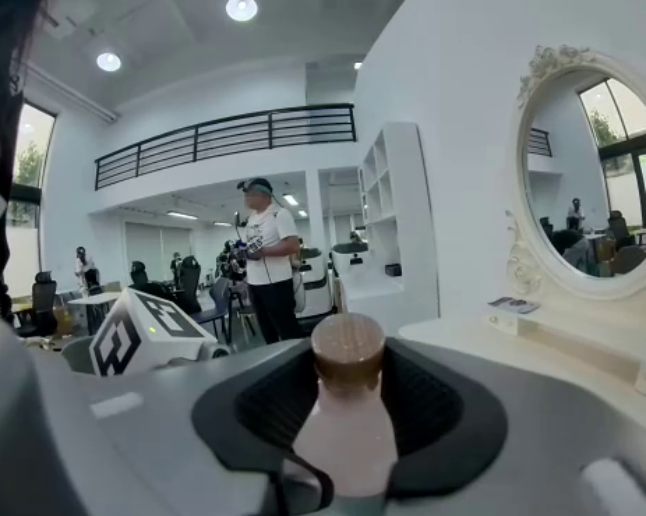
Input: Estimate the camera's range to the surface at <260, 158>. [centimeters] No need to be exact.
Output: Looks like 341 centimeters.
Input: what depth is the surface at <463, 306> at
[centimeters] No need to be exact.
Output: Approximately 100 centimeters.
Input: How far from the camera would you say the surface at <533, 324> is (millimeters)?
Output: About 454 millimeters.
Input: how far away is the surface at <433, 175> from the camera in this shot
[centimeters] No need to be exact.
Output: 113 centimeters.
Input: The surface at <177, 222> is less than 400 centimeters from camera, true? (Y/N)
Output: N
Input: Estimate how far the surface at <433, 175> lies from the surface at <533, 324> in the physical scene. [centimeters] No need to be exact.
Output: Looks like 101 centimeters.
